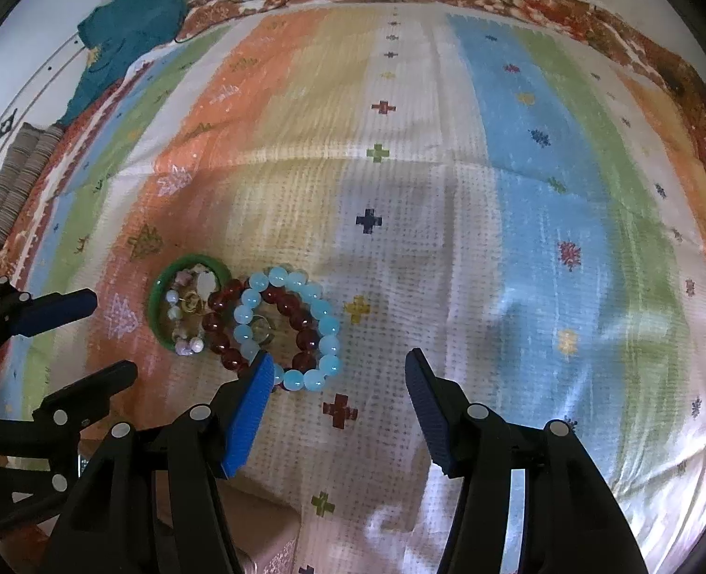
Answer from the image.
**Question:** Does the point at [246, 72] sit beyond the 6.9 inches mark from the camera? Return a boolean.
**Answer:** true

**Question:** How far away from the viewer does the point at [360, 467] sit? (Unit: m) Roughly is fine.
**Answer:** 0.13 meters

